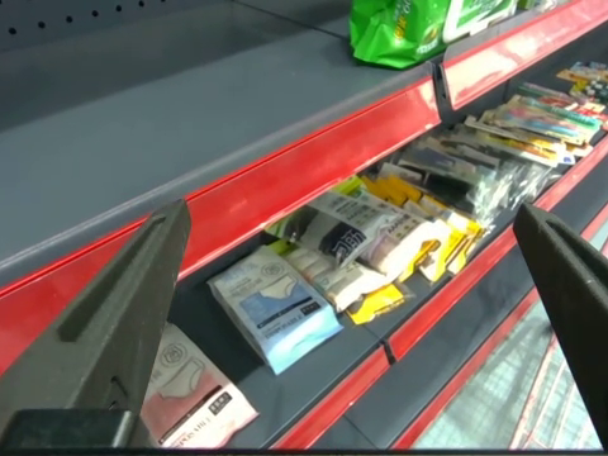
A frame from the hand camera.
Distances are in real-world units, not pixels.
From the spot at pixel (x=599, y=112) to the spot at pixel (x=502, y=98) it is 26.7 centimeters.
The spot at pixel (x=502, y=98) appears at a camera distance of 108.3 centimeters.
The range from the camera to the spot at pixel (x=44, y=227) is 22.0 centimeters.
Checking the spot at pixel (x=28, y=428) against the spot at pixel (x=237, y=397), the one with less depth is the spot at pixel (x=28, y=428).
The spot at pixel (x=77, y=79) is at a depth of 35.9 centimeters.
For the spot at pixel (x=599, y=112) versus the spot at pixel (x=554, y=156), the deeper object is the spot at pixel (x=599, y=112).
